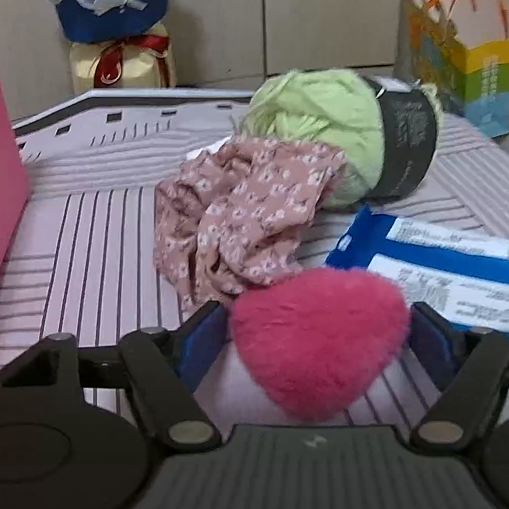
To bring the colourful paper bag at column 473, row 69 to the floral cloth at column 239, row 212, should the robot move it toward the left or the right side of the image?
left
If the colourful paper bag at column 473, row 69 were picked up and set down at the green yarn ball, which way would it have moved across the image: left or right?
left
Someone wants to drag the colourful paper bag at column 473, row 69 to the fuzzy pink heart. Do they drag it right or left in the picture?
left
Is the fuzzy pink heart too wide relative to a 4 in gripper opening? Answer yes or no.
No.
